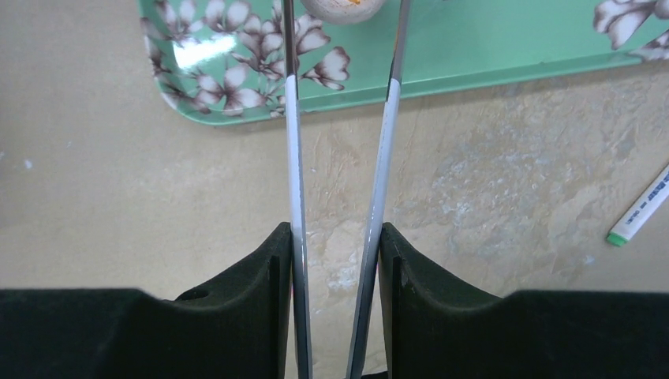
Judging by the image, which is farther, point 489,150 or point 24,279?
point 24,279

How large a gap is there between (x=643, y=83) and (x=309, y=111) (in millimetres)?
243

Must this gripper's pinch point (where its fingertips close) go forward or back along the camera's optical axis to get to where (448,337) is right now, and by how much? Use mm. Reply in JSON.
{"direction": "back", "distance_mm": 99}

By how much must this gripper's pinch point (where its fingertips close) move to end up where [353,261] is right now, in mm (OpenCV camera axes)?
(12, 38, 120)

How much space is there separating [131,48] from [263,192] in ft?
0.47

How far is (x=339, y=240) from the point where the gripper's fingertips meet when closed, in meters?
0.12

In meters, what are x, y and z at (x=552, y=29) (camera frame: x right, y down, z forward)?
(0.150, -0.116, 0.237)

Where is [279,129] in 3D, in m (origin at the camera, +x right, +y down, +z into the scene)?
(-0.046, -0.049, 0.255)

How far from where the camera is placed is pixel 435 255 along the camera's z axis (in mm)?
267

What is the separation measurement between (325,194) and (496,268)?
147mm

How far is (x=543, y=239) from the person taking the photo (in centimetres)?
26.4

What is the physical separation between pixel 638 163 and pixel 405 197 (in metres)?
0.18

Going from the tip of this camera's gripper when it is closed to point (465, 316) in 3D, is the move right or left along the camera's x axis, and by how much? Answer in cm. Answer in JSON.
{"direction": "right", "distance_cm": 1.8}

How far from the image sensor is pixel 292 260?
122 mm

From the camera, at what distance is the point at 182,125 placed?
10.09 inches

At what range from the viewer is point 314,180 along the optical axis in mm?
261

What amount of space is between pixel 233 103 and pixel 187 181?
0.07 m

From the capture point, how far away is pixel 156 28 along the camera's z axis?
0.770 feet

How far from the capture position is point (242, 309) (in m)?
0.06

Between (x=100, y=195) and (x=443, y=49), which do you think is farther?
(x=100, y=195)

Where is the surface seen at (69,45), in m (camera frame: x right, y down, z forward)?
(-0.201, -0.110, 0.249)

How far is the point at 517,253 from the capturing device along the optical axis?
26.6 cm

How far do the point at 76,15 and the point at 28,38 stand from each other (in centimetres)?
4.1

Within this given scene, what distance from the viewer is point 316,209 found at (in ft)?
0.87
